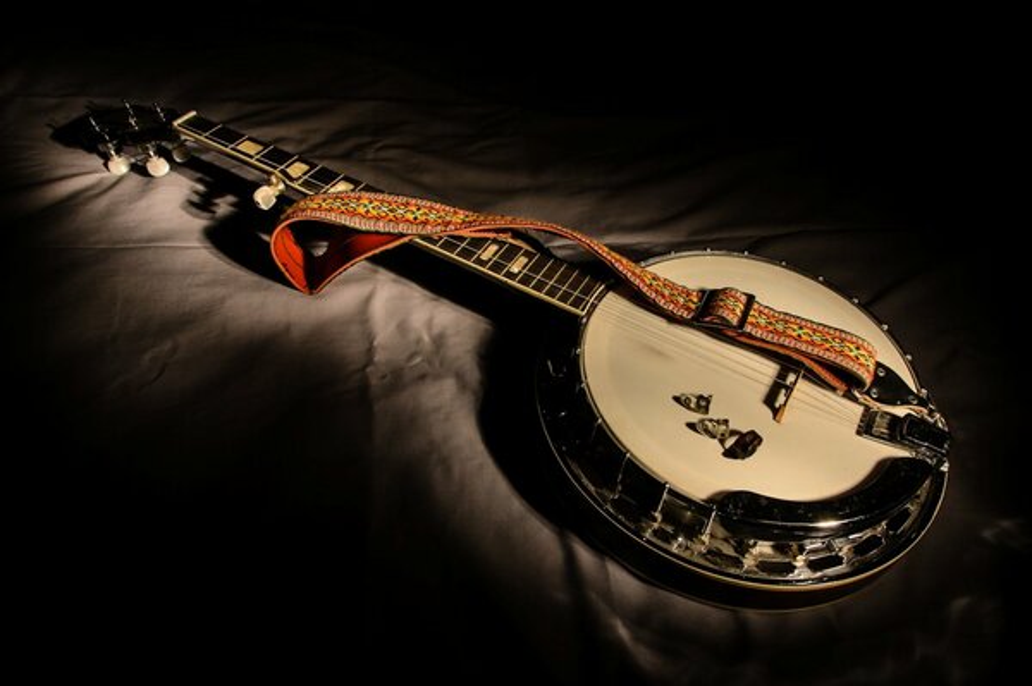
the banjo headstock z distance from camera:
85 cm
the spot at (460, 186) z distance from camera:
97 cm
the strap loop z distance from camera:
67 cm
the banjo neck z distance from camera:
72 cm
the banjo z distance from camera:
62 cm
